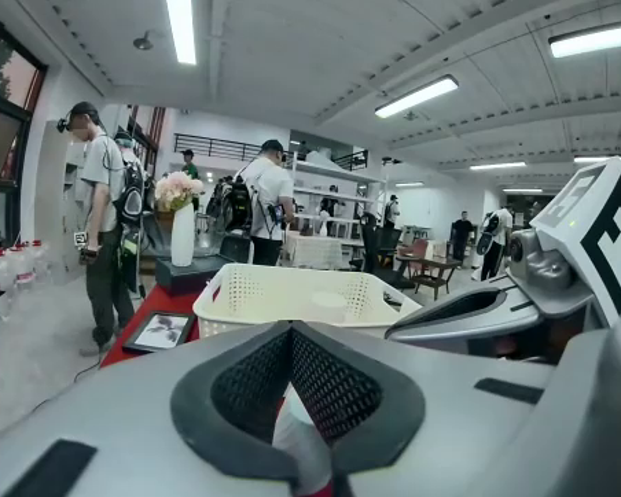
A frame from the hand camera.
1. Pixel (308, 376) and the basket located at (287, 294): distance?
Approximately 0.41 meters
2. farther from camera: pixel (308, 376) or the basket located at (287, 294)?
The basket located at (287, 294)
3. Pixel (466, 173) — depth?
Approximately 4.46 meters
4. How far does pixel (389, 84) lie from the point of view of this shot?
Approximately 1.96 meters
5. i need the depth for pixel (411, 153)
Approximately 4.26 meters
6. what is distance of pixel (245, 105) to the camera
Approximately 2.85 meters
7. How far into the scene is pixel (444, 124), counting from the camera?
Approximately 2.88 meters
8. Estimate depth: pixel (246, 326).
Approximately 0.24 meters
